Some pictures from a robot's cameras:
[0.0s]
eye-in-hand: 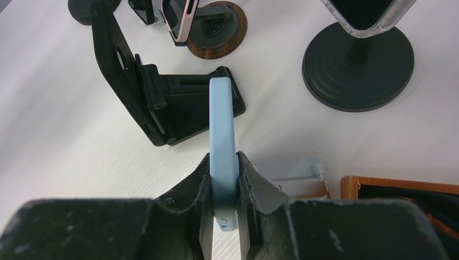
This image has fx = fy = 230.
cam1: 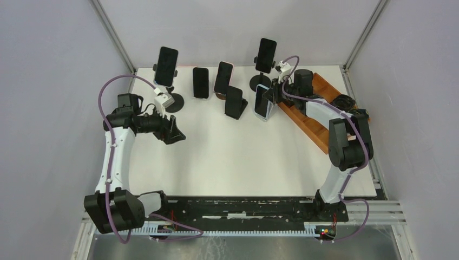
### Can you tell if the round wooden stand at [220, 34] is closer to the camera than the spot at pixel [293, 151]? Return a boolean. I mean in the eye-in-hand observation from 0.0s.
False

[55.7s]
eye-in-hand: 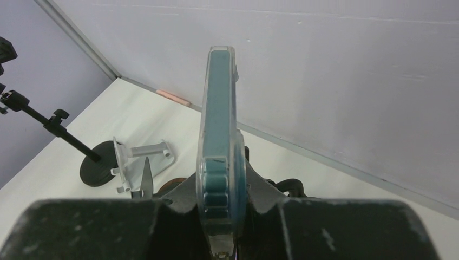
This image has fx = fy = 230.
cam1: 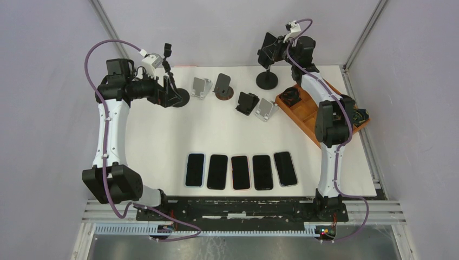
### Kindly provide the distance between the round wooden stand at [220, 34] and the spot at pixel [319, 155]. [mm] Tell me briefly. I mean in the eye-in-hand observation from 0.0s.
Around 204 mm.

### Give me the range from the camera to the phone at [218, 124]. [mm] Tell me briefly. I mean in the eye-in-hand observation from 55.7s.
Estimated at 80 mm.

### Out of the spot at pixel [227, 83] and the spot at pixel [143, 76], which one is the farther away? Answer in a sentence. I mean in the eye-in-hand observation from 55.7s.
The spot at pixel [143, 76] is further.

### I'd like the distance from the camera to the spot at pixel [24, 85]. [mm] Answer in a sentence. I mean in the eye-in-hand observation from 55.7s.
That's 621 mm.

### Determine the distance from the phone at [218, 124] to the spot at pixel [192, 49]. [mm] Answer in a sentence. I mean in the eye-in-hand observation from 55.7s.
The distance is about 322 mm.

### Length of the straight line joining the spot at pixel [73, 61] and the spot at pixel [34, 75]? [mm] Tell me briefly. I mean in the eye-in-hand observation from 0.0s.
Straight line: 91 mm.

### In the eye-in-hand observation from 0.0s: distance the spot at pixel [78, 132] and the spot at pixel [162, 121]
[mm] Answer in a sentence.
It comes to 187 mm.

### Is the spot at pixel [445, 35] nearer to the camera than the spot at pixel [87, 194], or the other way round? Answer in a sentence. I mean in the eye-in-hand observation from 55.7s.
The spot at pixel [445, 35] is in front.

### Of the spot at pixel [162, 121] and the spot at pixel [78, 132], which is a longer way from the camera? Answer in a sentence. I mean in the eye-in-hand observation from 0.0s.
The spot at pixel [78, 132] is the more distant one.

